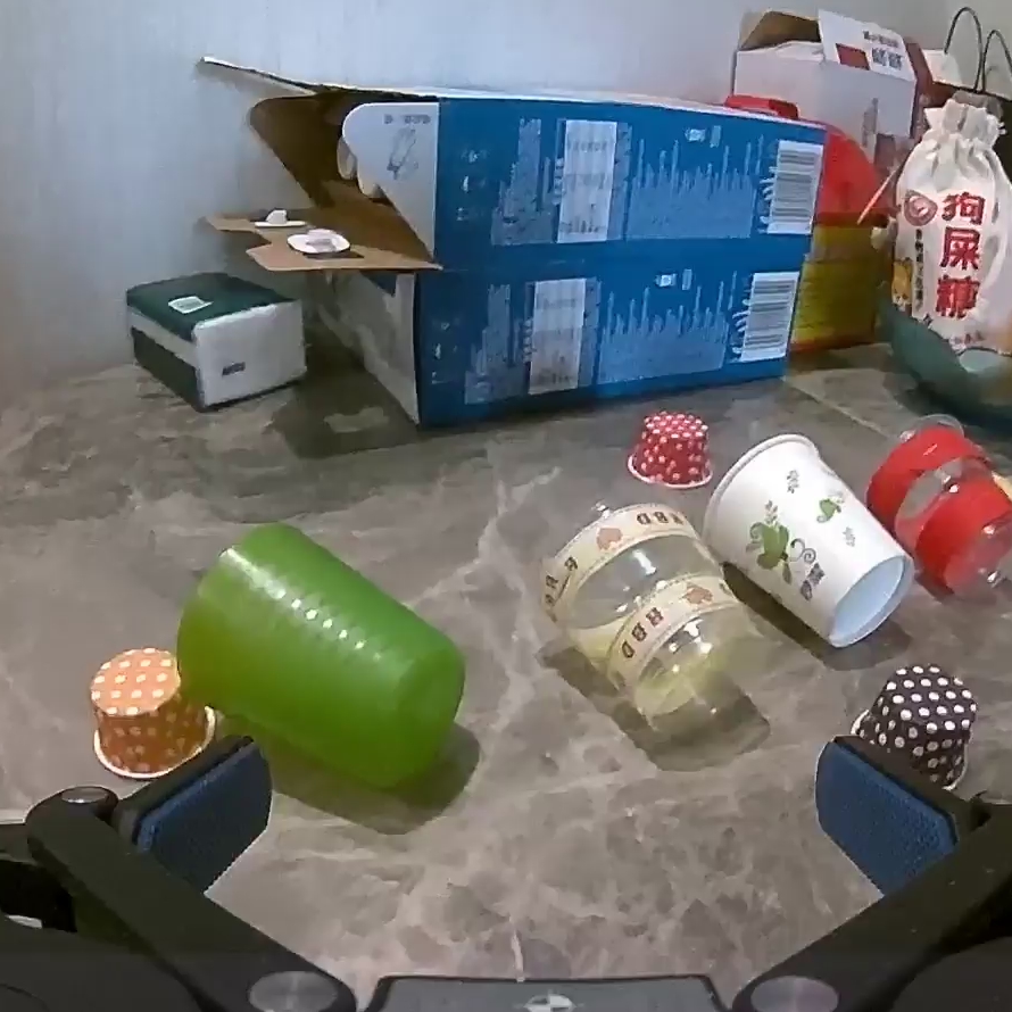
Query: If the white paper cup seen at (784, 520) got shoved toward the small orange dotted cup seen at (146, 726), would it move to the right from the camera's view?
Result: No.
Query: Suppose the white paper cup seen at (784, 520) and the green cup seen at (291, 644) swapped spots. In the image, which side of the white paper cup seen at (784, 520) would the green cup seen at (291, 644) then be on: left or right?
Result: Right.
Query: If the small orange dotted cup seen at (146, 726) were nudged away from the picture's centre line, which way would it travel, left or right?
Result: Left.
